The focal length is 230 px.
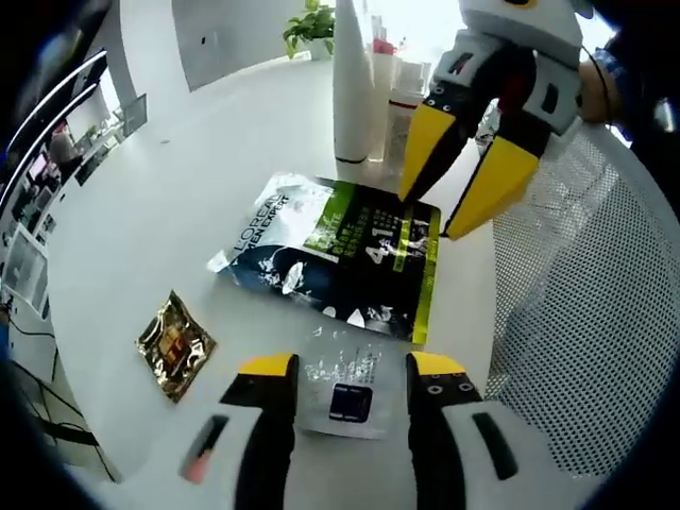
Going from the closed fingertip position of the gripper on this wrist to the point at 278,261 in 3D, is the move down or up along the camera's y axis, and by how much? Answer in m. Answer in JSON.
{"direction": "up", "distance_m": 0.046}

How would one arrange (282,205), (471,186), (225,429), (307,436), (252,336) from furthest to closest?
(282,205) > (252,336) > (307,436) > (471,186) > (225,429)

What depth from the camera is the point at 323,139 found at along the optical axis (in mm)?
255

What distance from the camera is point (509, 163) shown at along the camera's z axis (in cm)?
6.2

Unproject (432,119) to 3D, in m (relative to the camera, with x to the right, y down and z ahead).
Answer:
(0.041, -0.062, 0.083)

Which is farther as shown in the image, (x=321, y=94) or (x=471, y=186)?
(x=321, y=94)

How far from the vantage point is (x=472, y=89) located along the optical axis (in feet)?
0.24

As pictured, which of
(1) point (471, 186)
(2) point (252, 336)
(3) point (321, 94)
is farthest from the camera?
(3) point (321, 94)

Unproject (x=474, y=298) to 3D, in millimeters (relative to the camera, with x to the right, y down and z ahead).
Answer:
(95, 31, 141)

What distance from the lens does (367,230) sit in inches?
6.58

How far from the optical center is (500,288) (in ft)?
0.48

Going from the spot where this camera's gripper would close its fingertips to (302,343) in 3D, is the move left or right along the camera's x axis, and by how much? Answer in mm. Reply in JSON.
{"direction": "left", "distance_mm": 23}

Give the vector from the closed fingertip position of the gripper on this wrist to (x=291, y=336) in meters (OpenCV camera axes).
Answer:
(-0.030, 0.000, 0.006)

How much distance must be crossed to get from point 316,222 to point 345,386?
11.9 cm

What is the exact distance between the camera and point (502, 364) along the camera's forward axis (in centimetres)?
11.4

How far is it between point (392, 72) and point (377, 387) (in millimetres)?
214

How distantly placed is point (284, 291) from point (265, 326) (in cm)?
2.7

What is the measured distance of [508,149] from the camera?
2.43 inches

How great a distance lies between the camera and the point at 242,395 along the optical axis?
0.06 m

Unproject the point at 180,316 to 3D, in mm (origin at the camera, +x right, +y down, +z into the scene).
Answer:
(-124, 46, 132)

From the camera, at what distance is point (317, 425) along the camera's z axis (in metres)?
0.10

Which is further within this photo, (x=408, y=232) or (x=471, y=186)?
(x=408, y=232)

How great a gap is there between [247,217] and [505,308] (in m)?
0.23

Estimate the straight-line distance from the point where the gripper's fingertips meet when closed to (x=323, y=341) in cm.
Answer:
1.1

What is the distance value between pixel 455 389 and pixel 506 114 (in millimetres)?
116

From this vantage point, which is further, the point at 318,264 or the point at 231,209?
the point at 231,209

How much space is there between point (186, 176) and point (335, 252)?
0.24 metres
